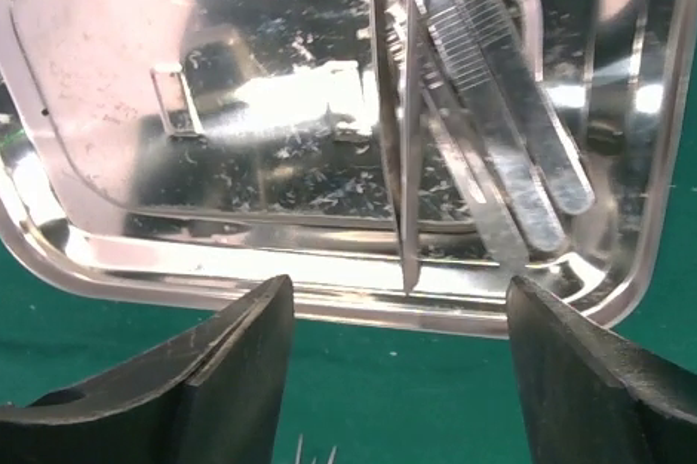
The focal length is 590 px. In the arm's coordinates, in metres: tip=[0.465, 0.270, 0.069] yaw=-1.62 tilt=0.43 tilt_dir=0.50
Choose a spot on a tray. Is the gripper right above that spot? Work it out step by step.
Tray: at (98, 120)
Spot straight below the gripper: (435, 201)
Error right in the image ~ -0.121 m
Error up in the image ~ 0.018 m
Image right, in the arm's axes = (cos(yaw), sin(yaw)) = (cos(-1.62), sin(-1.62)) = (-0.049, -0.999)
Image up, in the arm's axes = (-sin(yaw), cos(yaw)) = (0.999, -0.049)
Move = error right * image right + error up * image up = -0.121 * (-0.049, -0.999) + 0.018 * (0.999, -0.049) = (0.024, 0.120) m
New position = tip + move = (0.465, 0.270) + (0.024, 0.120) = (0.489, 0.390) m
Length of the move = sqrt(0.024**2 + 0.120**2) = 0.122 m
Lined up (within 0.02 m)? 0.122 >= 0.02, so no
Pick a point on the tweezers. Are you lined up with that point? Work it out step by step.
Tweezers: at (490, 105)
Spot straight below the gripper: (435, 201)
Error right in the image ~ 0.015 m
Error up in the image ~ 0.034 m
Image right, in the arm's axes = (cos(yaw), sin(yaw)) = (cos(-1.62), sin(-1.62)) = (-0.049, -0.999)
Image up, in the arm's axes = (-sin(yaw), cos(yaw)) = (0.999, -0.049)
Move = error right * image right + error up * image up = 0.015 * (-0.049, -0.999) + 0.034 * (0.999, -0.049) = (0.033, -0.017) m
New position = tip + move = (0.465, 0.270) + (0.033, -0.017) = (0.498, 0.253) m
Length of the move = sqrt(0.033**2 + (-0.017)**2) = 0.037 m
Lined up (within 0.02 m)? 0.037 >= 0.02, so no
